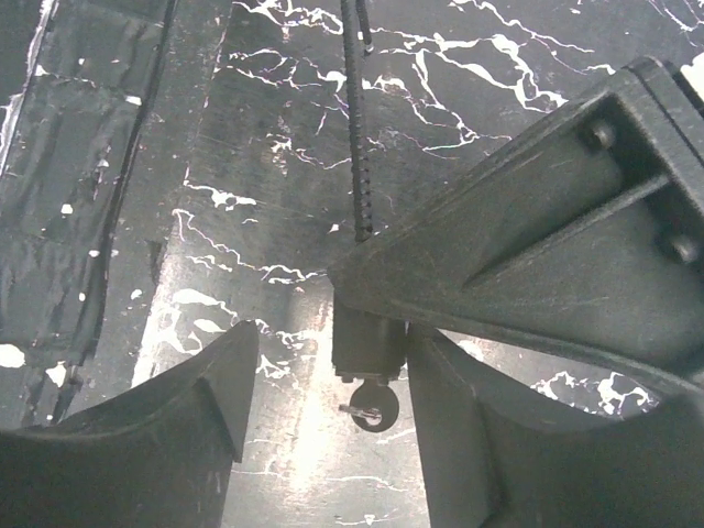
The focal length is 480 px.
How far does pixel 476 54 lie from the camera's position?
1.090 ft

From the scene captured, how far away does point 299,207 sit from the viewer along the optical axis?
30.2cm

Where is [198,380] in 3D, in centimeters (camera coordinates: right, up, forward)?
(-3.0, -2.3, 9.2)

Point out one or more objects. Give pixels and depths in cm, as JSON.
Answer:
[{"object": "key", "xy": [374, 413], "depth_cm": 14.3}]

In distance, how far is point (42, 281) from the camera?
271 mm

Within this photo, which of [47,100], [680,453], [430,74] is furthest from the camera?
[430,74]

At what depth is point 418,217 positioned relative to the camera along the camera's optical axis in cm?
12.1

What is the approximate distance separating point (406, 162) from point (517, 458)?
0.876 feet

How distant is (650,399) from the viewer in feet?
1.13

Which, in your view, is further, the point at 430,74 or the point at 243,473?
the point at 430,74

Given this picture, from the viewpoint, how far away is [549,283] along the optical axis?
11.1cm

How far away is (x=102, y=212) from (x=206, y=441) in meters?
0.23

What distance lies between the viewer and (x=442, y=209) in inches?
4.66

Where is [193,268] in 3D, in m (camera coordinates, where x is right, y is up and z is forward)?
(-0.097, -0.003, 0.287)

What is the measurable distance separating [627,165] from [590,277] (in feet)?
0.08

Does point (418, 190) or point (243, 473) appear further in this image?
point (418, 190)

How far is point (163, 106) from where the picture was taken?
11.44 inches

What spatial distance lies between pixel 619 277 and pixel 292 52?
0.856 feet
